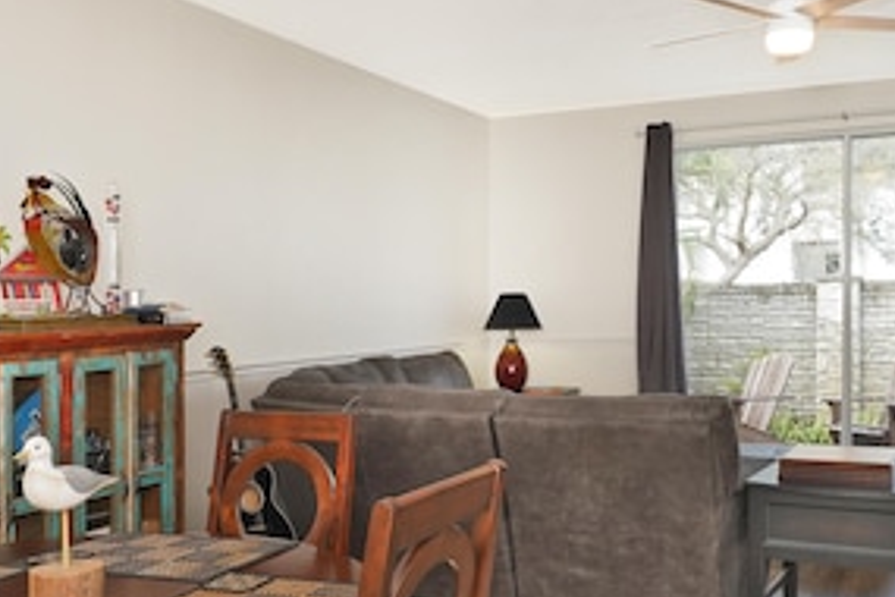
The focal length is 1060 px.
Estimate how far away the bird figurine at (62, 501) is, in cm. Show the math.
Endpoints: (26, 438), (110, 489)
Physical size: about 15.3 cm
Size in the image = sqrt((110 - 26)^2 + (489 - 438)^2) = 98 px
Distance = focal length * physical size / size in the image = 1060 * 15.3 / 98 = 165.5 cm
